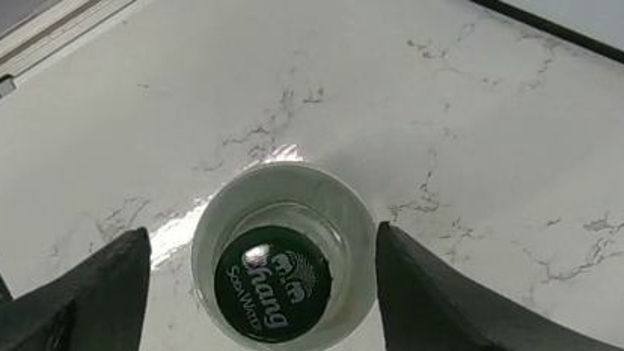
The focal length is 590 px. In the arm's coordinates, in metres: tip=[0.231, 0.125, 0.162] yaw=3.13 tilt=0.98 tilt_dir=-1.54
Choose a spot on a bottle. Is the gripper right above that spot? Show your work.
Bottle: at (282, 247)
Spot straight below the gripper: (259, 244)
Gap right in the picture ≈ 0.007 m
Gap up in the picture ≈ 0.000 m
Picture right, in the arm's axes = (cos(yaw), sin(yaw)) = (cos(3.13), sin(3.13)) = (-1.000, 0.012)
Picture up, in the arm's axes = (-sin(yaw), cos(yaw)) = (-0.012, -1.000)
Move = gap right * picture right + gap up * picture up = 0.007 * (-1.000, 0.012) + 0.000 * (-0.012, -1.000) = (-0.007, 0.000) m
New position = tip + move = (0.231, 0.125) + (-0.007, 0.000) = (0.224, 0.125) m
Length of the move = sqrt((-0.007)^2 + 0.000^2) = 0.007 m
Lined up (within 0.02 m)? 0.007 < 0.02, so yes
